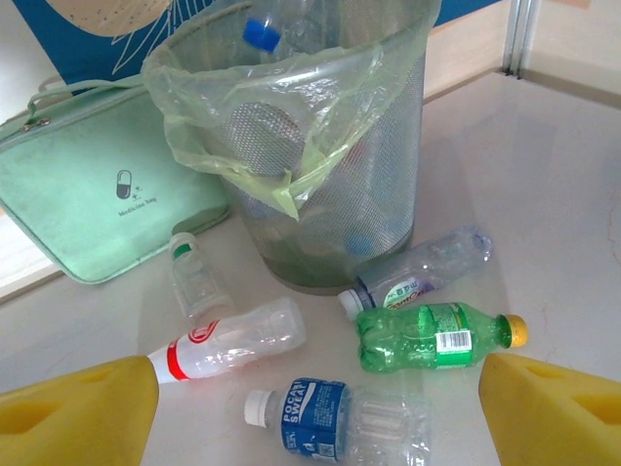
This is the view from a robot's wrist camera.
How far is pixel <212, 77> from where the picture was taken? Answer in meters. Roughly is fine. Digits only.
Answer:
0.27
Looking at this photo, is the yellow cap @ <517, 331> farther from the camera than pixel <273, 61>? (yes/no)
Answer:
No.
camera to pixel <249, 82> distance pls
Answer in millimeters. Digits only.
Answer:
253
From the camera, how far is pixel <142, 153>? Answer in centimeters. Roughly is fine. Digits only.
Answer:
49
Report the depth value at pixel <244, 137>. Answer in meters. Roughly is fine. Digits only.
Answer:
0.29
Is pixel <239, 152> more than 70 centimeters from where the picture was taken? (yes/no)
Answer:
No.
